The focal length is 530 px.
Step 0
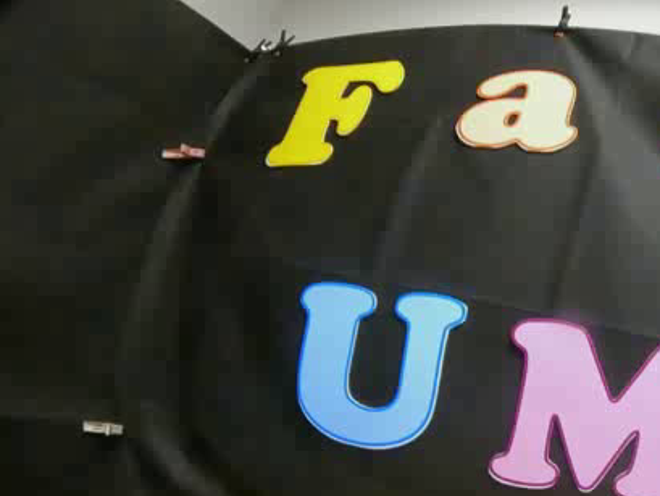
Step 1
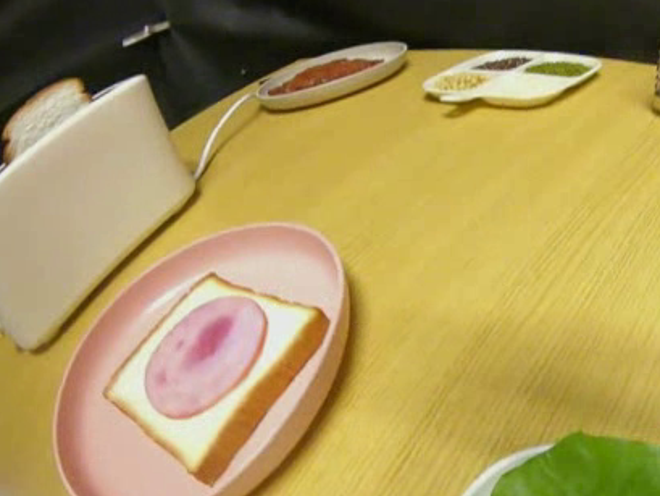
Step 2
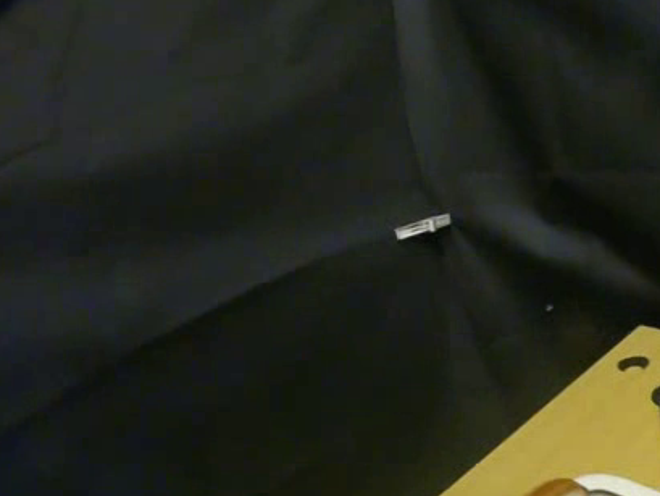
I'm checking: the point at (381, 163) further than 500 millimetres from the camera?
yes
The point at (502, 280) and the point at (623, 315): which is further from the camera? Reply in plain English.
Of the point at (502, 280) and the point at (623, 315), the more distant from the viewpoint is the point at (502, 280).
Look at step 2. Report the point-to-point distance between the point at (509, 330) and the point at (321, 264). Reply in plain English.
Taking depth into account, the point at (509, 330) and the point at (321, 264) are 397 millimetres apart.
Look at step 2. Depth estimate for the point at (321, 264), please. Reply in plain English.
The point at (321, 264) sits 871 millimetres from the camera.
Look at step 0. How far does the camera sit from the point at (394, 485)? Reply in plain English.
Looking through the camera, the point at (394, 485) is about 825 millimetres away.
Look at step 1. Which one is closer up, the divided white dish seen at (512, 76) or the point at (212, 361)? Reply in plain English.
Out of the divided white dish seen at (512, 76) and the point at (212, 361), closest to the camera is the point at (212, 361).
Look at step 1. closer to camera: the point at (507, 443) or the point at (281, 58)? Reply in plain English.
Of the two, the point at (507, 443) and the point at (281, 58), the one nearest the camera is the point at (507, 443).
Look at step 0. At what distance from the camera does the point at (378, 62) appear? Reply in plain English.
The depth of the point at (378, 62) is 1202 millimetres.
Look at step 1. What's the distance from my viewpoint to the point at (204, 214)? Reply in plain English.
The distance between the lens and the point at (204, 214) is 510 millimetres.
